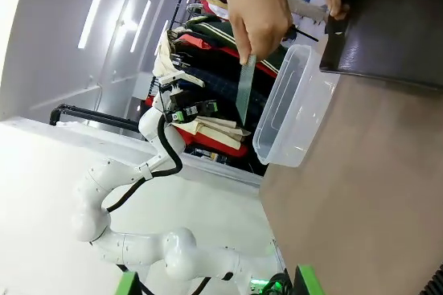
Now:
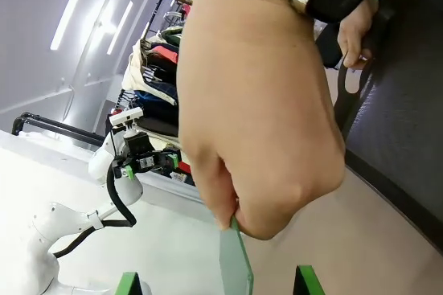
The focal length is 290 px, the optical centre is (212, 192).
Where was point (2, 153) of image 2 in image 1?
[43, 140]
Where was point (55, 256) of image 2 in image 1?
[107, 209]
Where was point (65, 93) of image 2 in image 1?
[94, 90]
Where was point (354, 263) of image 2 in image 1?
[359, 157]
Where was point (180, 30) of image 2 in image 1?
[203, 19]
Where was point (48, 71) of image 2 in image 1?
[77, 69]
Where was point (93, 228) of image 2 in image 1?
[144, 179]
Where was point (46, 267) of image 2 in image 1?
[101, 215]
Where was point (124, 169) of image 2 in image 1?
[174, 114]
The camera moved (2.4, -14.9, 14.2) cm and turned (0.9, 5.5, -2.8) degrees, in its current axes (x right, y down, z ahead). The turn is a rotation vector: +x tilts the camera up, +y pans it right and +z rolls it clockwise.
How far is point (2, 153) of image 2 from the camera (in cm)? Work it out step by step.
Match in image 1: (43, 140)
Lens distortion: too large to triangulate
Depth ≈ 156.4 cm
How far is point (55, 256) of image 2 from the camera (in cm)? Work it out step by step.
Match in image 1: (107, 209)
Lens distortion: too large to triangulate
Depth ≈ 84.1 cm
